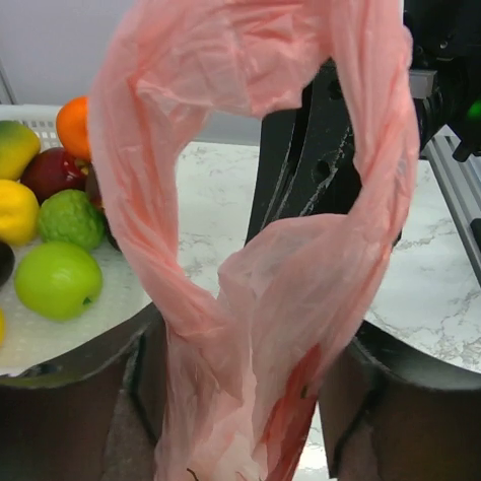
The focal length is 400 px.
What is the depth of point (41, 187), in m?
0.472
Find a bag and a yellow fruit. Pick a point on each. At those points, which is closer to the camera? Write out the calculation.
Bag: at (239, 71), depth ≈ 9.0 cm
Yellow fruit: at (5, 205), depth ≈ 44.3 cm
Depths: 9.0 < 44.3
Closer to the camera: bag
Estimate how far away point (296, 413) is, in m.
0.113
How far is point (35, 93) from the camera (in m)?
0.650
